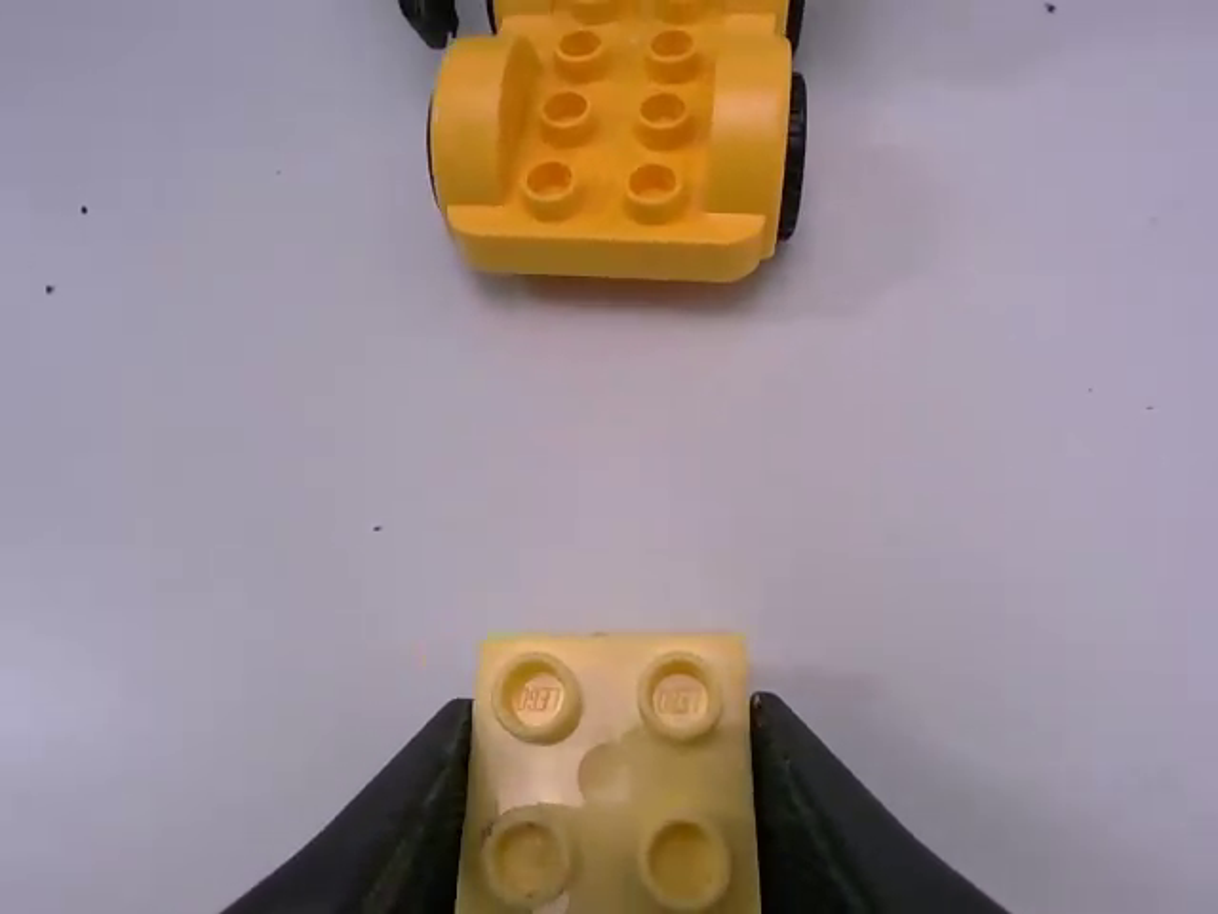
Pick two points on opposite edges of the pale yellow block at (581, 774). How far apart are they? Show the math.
Physical size ≈ 3.1 cm
Opposite edges: (471, 774), (750, 774)
Size in pixels = 750 - 471 = 279 px
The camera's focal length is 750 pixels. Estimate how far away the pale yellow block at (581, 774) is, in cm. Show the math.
Distance from the camera = focal length × physical size / size in pixels = 750 × 3.1 / 279 = 8.3 cm
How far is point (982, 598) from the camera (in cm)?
10.6
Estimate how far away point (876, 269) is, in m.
0.13
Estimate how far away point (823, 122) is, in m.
0.15
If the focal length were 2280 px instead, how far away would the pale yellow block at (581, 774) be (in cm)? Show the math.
Distance from the camera = focal length × physical size / size in pixels = 2280 × 3.1 / 279 = 25.3 cm
